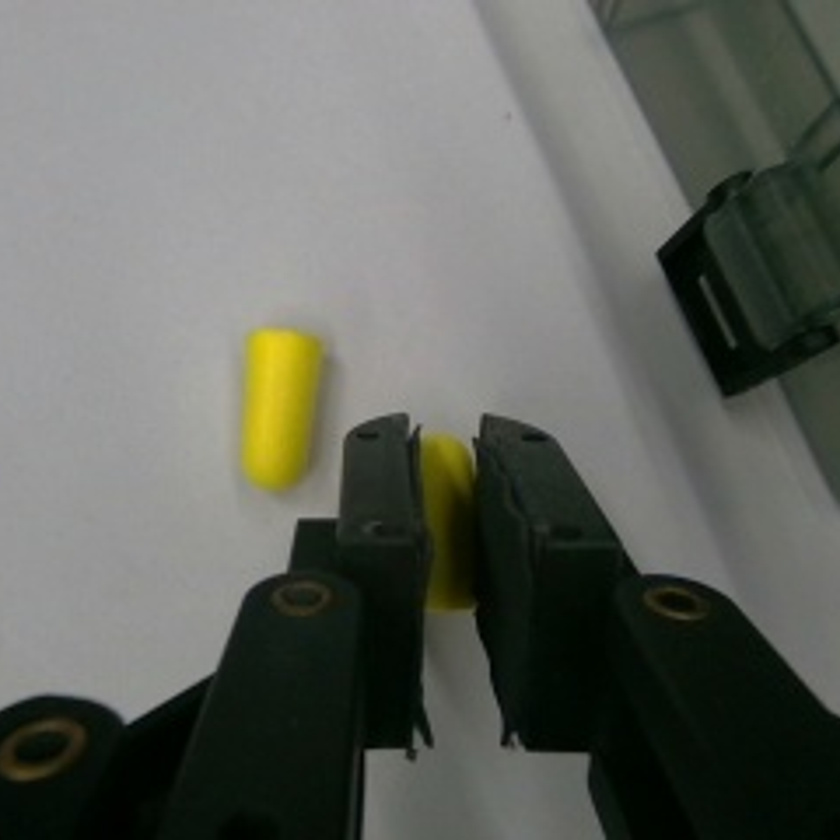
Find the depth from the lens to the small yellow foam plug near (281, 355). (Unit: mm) About 118 millimeters from the camera.
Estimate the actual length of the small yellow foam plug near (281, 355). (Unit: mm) I'd put the small yellow foam plug near (281, 355) at 24 millimeters.
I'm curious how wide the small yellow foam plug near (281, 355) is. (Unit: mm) Roughly 10 millimeters.
